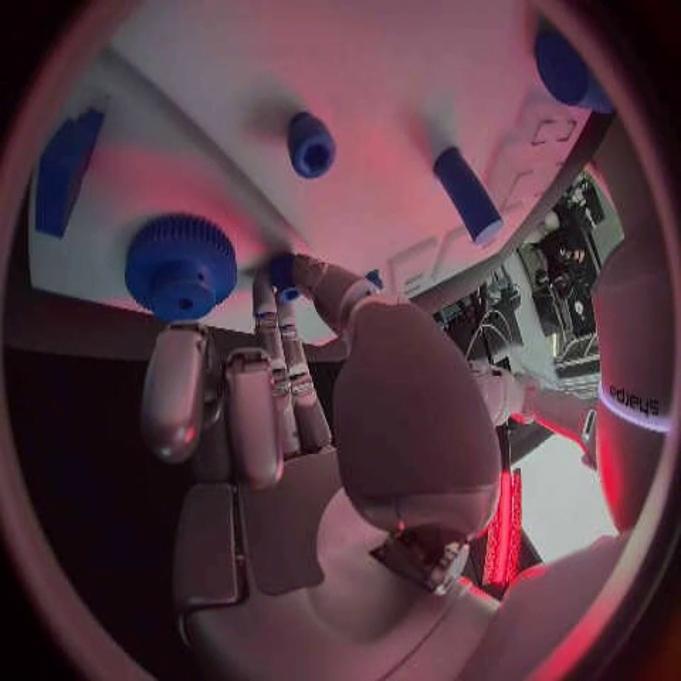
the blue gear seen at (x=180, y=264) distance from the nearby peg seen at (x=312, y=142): 2.9 inches.
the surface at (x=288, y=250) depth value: 4.6 inches.
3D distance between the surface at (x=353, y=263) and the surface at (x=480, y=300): 30.6 inches.
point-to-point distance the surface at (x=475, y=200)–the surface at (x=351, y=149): 2.2 inches.
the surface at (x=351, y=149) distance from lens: 2.4 inches.
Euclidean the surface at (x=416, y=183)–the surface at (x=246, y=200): 3.5 inches.
